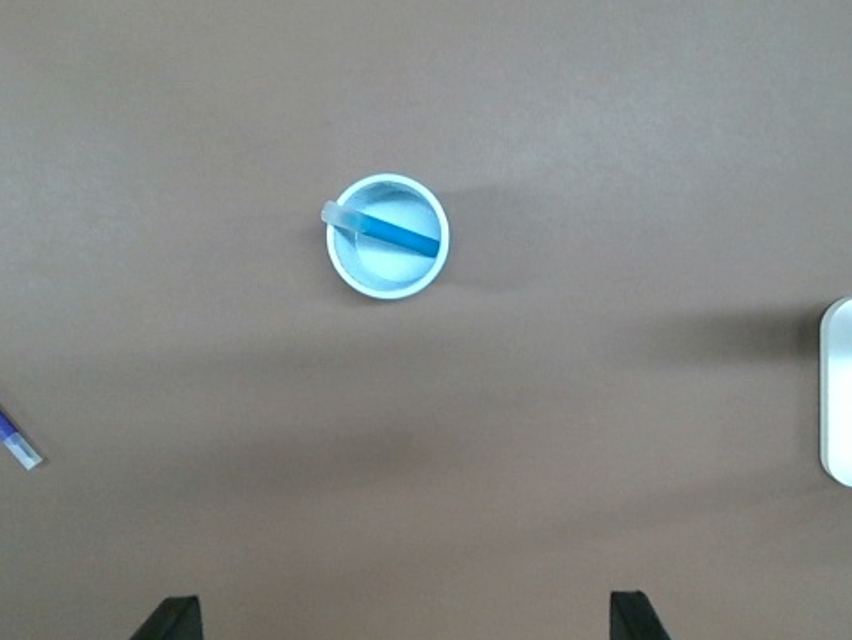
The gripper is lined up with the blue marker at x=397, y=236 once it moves 2.9 cm left and 10.6 cm up.
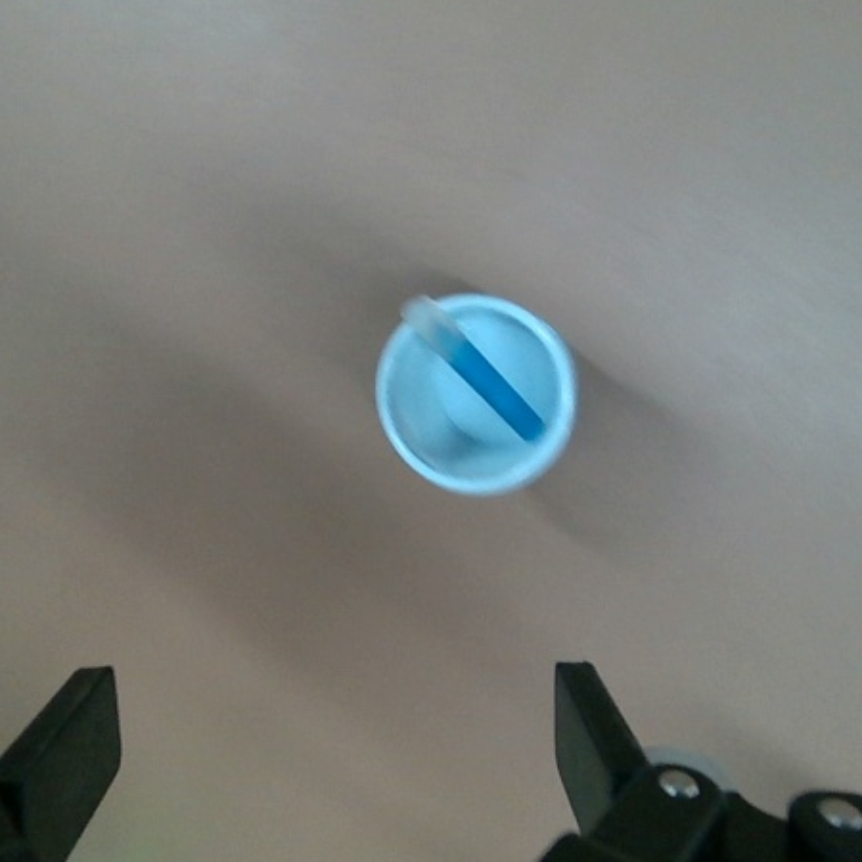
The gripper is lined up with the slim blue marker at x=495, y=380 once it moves 6.8 cm right and 4.8 cm up.
